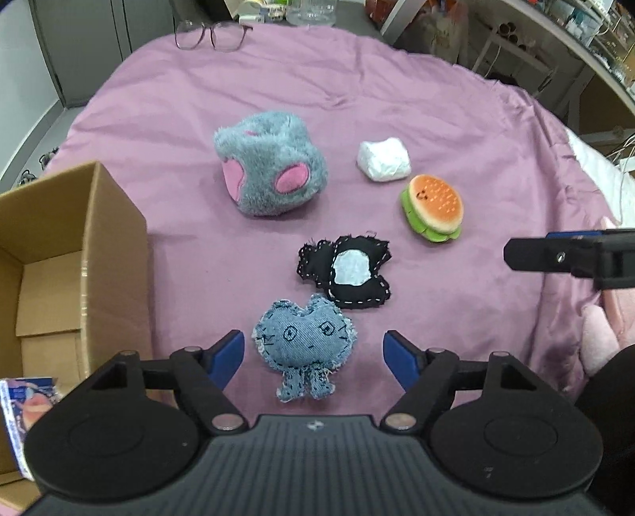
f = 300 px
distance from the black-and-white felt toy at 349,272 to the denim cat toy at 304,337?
roughly 5.6 cm
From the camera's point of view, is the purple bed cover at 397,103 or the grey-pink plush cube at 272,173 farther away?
Farther: the purple bed cover
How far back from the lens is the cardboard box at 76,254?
Roughly 19.3 cm from the viewpoint.
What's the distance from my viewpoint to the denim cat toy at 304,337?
Close to 18.2 cm.
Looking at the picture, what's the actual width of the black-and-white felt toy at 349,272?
Something like 5.8 cm.
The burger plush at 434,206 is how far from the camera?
Depth: 22.0 cm.
